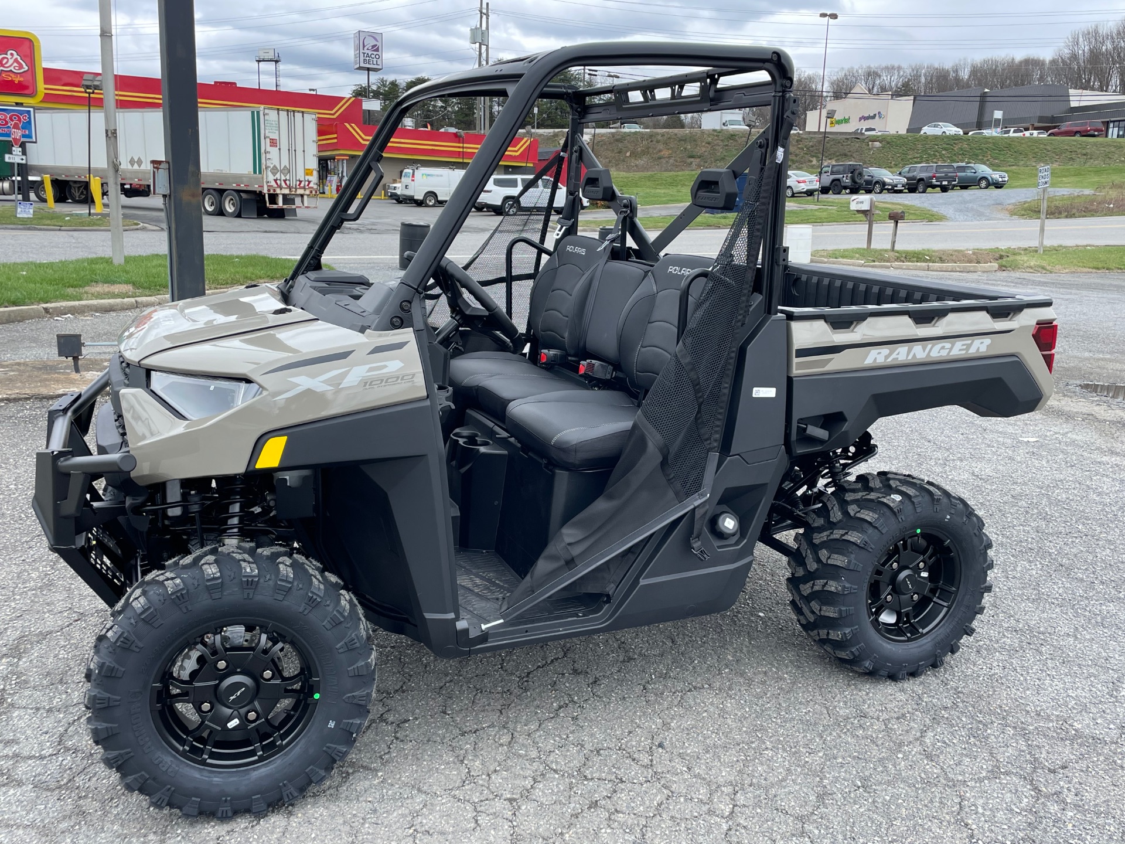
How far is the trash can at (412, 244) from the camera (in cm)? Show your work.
Edges: (408, 221), (406, 269)
Real span ~ 16.1 cm
Apparent span = sqrt((408 - 406)**2 + (269 - 221)**2) = 48 px
Focal length ~ 960 px
Depth = focal length * real span / apparent span = 960 * 16.1 / 48 = 322.0 cm
